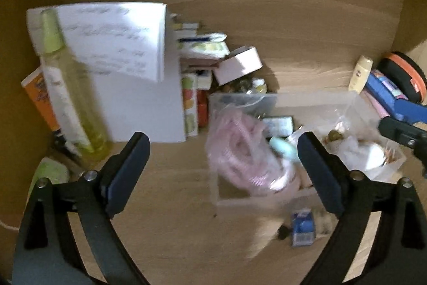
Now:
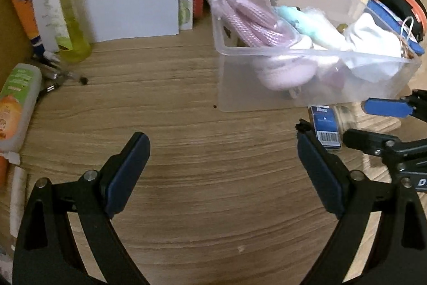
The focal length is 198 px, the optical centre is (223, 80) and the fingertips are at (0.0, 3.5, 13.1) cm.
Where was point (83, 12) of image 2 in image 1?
[98, 117]
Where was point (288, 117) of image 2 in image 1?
[273, 223]
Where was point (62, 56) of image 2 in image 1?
[83, 153]
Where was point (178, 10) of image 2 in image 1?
[184, 124]
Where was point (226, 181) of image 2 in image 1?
[220, 269]
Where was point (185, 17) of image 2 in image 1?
[191, 127]
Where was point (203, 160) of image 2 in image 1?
[204, 255]
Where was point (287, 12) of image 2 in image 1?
[276, 143]
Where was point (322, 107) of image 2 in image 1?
[303, 212]
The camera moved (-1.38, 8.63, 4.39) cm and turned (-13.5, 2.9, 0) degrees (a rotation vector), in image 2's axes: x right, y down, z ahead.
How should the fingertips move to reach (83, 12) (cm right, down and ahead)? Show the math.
In image 1: (98, 117)
Lens distortion: too large to triangulate
Depth by eye ~ 19.9 cm
Right of the camera ~ -18.3 cm
Down from the camera ~ -8.8 cm
Offset = (right, down, depth) - fingertips = (-18.3, -8.8, 19.9) - (0.0, 3.5, 13.1) = (-18.3, -12.3, 6.8) cm
Between the fingers? no
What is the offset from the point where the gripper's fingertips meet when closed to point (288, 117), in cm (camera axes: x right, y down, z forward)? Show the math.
In image 1: (273, 223)
Lens distortion: too large to triangulate
Depth by eye ~ 18.1 cm
Right of the camera ~ 6.3 cm
Down from the camera ~ 3.6 cm
Offset = (right, down, depth) - fingertips = (6.3, 3.6, 18.1) - (0.0, 3.5, 13.1) = (6.3, 0.1, 5.0) cm
Between the fingers? no
